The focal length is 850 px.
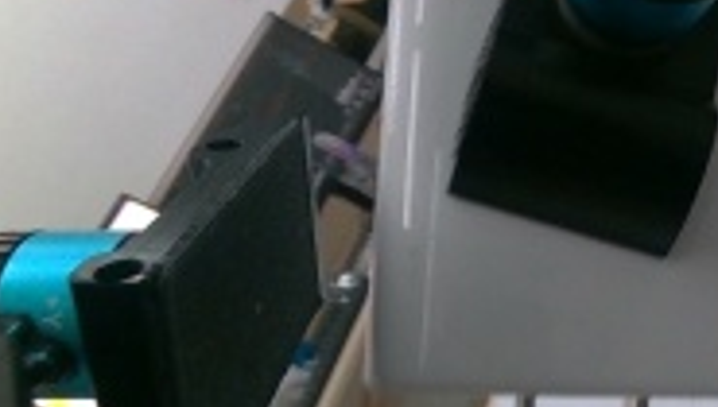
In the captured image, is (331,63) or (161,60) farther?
(161,60)

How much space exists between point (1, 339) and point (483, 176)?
4.1 centimetres

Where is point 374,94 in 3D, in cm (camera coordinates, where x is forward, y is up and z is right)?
(200.4, 25.5, 4.3)

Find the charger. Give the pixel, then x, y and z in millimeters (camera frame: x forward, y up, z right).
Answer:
[591,319], at (81, -12, 23)

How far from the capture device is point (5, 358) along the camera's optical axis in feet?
0.230

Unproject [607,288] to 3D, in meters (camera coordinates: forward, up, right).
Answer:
(0.080, -0.008, 0.024)

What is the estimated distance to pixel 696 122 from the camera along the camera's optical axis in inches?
2.90

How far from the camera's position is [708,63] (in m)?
0.074

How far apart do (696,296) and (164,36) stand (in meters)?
3.219

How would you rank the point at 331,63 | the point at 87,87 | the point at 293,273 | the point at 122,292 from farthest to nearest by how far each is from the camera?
the point at 87,87 > the point at 331,63 > the point at 293,273 > the point at 122,292

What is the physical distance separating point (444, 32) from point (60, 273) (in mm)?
43

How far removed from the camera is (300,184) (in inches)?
3.98

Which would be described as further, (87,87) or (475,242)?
(87,87)

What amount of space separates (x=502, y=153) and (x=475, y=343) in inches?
0.75

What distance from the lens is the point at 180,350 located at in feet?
0.245

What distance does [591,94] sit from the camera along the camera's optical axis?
75mm

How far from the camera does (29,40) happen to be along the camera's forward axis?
122.55 inches

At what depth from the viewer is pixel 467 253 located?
83mm
